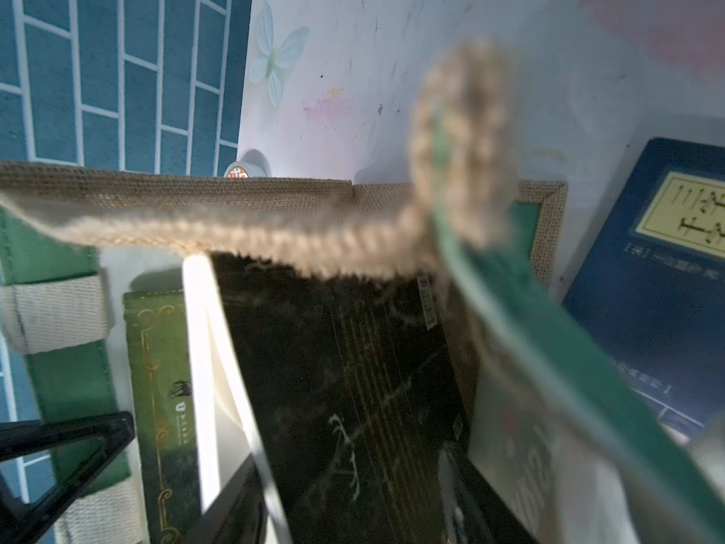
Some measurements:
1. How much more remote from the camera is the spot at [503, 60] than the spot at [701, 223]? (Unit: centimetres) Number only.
5.3
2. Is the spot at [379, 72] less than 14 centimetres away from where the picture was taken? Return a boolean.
False
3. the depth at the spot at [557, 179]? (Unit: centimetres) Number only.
20.5
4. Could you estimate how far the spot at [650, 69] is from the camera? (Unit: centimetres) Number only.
17.7
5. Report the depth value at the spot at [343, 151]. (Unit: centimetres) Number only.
31.1
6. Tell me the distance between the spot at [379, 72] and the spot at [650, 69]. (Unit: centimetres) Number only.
18.4
